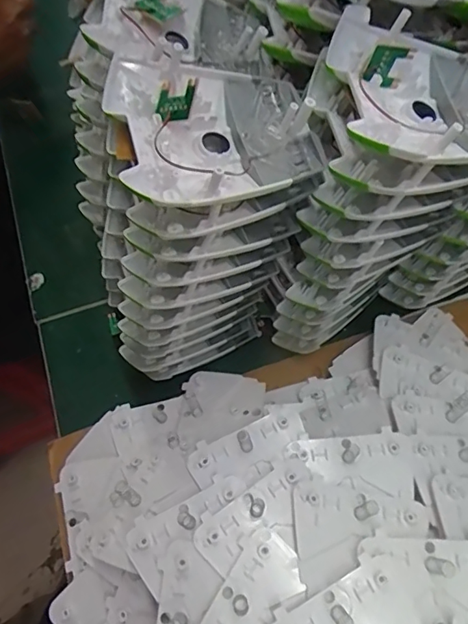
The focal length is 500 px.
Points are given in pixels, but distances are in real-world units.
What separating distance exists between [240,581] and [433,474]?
0.141 metres

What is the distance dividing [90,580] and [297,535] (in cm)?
15.2

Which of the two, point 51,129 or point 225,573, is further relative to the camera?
point 51,129

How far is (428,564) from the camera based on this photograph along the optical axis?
292mm

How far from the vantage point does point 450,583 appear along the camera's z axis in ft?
0.941

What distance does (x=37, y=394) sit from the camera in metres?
0.822

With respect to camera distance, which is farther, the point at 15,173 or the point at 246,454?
the point at 15,173

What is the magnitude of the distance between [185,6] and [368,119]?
0.549 feet

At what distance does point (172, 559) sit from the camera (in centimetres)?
30.7

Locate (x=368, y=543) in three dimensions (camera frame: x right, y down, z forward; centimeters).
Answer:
(8.0, 13.7, 29.5)

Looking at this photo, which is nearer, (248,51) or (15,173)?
(248,51)

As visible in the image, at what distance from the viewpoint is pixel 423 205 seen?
0.302 meters

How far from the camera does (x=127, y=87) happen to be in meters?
0.271

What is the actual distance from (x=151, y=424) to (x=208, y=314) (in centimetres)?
10.8

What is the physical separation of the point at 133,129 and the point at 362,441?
24.4 cm

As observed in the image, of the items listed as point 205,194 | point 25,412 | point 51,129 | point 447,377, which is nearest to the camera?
point 205,194

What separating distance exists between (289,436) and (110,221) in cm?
19.5

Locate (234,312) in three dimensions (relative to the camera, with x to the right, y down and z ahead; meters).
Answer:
(0.001, 0.001, 0.388)

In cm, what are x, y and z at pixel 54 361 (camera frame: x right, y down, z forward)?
(-16.3, 4.5, 45.4)

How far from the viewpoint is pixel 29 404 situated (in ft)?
2.771

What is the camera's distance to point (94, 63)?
1.049 ft

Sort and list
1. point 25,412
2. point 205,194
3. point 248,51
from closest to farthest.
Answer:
point 205,194
point 248,51
point 25,412

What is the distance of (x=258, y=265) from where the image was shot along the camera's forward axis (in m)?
0.328
